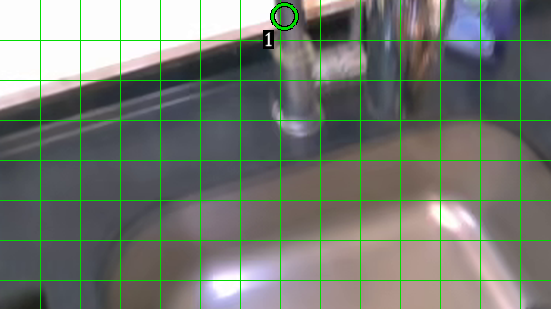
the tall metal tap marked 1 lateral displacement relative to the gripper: left: 1.9 cm
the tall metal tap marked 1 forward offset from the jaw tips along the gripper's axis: 29.2 cm
